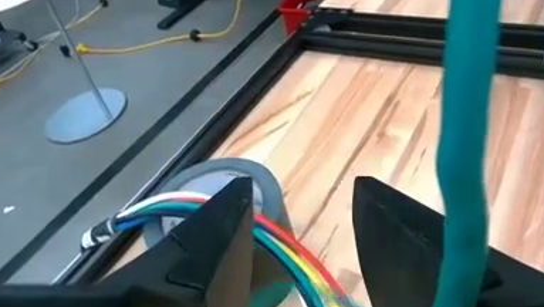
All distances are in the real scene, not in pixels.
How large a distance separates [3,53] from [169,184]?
3.087 m

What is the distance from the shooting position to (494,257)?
0.068 m

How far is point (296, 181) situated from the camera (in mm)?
446

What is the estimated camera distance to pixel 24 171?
77.86 inches

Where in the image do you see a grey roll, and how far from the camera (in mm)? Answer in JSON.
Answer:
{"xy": [272, 199], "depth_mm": 335}

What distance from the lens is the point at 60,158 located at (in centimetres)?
199.2

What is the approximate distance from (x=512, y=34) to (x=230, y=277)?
0.540 metres

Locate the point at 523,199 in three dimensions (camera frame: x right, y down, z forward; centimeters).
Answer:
(20.2, 3.7, 37.9)

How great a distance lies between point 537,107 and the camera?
0.451 m

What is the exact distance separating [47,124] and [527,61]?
2204 mm

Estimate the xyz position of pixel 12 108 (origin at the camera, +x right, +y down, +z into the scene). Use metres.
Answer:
(-1.427, -0.245, 2.443)

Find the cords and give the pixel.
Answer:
(267,242)

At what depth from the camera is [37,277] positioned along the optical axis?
150.4 cm

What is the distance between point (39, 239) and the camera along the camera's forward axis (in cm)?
163.6

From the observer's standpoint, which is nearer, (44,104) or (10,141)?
(10,141)

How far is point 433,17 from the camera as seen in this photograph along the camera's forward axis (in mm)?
576

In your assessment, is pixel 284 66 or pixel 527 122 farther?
pixel 284 66

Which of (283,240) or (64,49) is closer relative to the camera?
(283,240)

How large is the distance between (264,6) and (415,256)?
2774 millimetres
